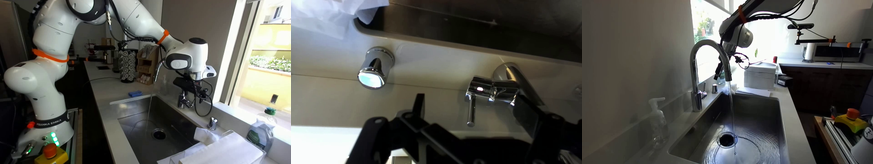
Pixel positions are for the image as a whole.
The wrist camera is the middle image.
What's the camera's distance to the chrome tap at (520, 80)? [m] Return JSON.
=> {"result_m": 0.295}
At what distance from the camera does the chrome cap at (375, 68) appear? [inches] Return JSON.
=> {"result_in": 9.6}
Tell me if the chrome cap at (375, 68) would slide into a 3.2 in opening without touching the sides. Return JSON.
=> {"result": true}
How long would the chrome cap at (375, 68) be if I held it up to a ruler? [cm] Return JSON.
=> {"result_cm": 7.1}
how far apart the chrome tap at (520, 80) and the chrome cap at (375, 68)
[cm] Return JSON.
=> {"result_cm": 24.4}
